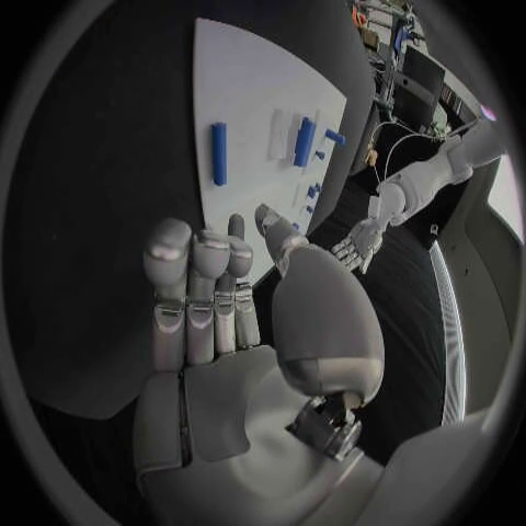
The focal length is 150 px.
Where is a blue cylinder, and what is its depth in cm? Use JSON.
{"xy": [219, 128], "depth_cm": 10.7}
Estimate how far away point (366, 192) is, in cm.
217.3
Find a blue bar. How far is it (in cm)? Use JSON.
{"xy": [306, 136], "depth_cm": 17.7}
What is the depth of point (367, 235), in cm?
32.9
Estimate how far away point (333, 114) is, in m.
0.24
